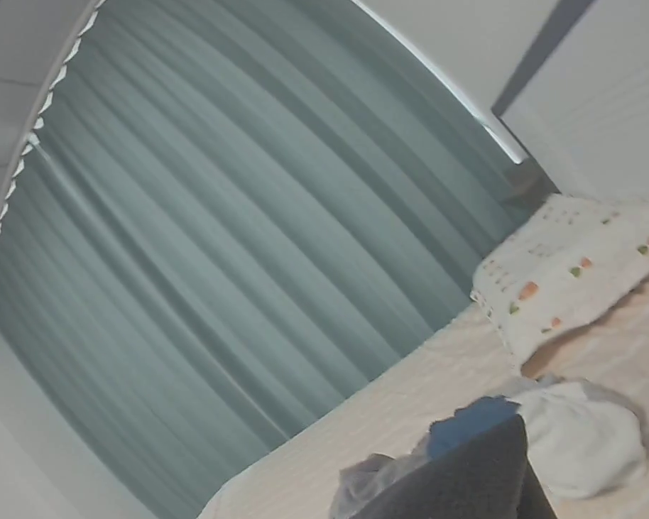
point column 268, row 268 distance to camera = 1.74 meters
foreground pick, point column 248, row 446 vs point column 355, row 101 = point column 355, row 101
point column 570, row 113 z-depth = 0.69 meters
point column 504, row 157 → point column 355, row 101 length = 0.65 meters
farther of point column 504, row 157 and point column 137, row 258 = point column 137, row 258
